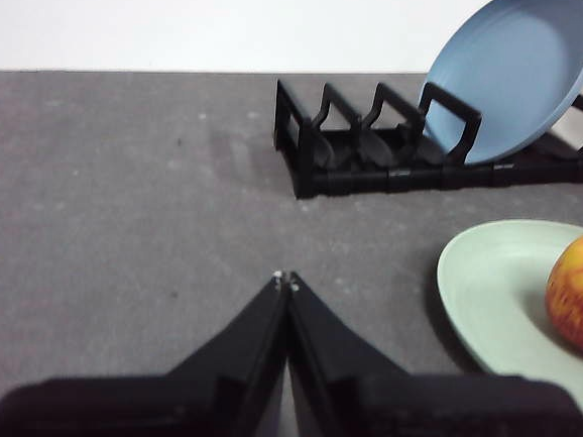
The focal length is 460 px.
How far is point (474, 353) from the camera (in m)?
0.257
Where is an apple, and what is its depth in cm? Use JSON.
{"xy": [575, 293], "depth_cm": 26.5}
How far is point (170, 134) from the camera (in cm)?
52.6
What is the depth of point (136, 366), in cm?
25.8
